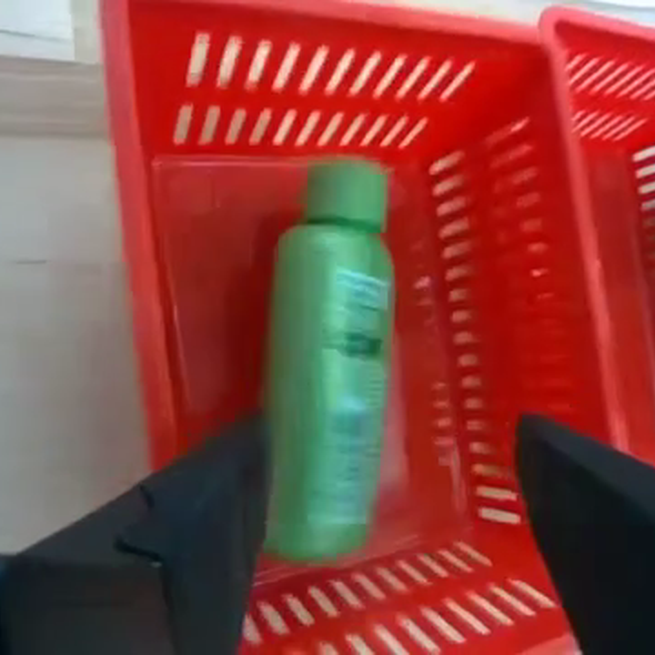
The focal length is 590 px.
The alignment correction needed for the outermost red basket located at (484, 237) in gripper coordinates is 0.033 metres to the right and 0.022 metres up.
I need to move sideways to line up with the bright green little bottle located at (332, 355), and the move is 0.012 metres to the left.
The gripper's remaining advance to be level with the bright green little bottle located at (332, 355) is 0.035 metres.
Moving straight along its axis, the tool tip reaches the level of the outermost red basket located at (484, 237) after 0.082 metres.
